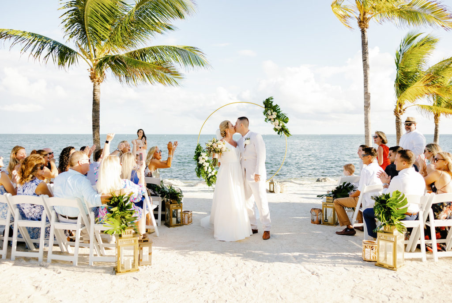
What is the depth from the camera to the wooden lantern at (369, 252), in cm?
452.3
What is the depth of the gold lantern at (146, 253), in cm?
439.5
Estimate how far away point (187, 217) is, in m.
6.828
